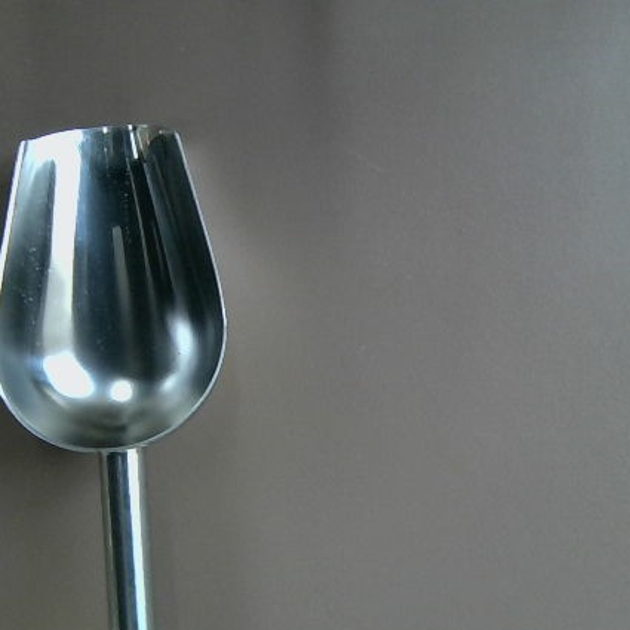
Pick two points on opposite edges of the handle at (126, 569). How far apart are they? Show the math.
Real span ≈ 1.7 cm
Opposite edges: (107, 570), (149, 568)
Span in pixels = √((149 - 107)² + (570 - 568)²) = 42 px
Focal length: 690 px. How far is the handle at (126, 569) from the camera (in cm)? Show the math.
Depth = focal length × real span / span in pixels = 690 × 1.7 / 42 = 27.9 cm
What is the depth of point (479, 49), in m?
0.314
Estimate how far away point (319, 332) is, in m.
0.321
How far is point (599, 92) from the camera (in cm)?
31.6
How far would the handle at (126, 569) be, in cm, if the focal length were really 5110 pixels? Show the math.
Depth = focal length × real span / span in pixels = 5110 × 1.7 / 42 = 206.8 cm
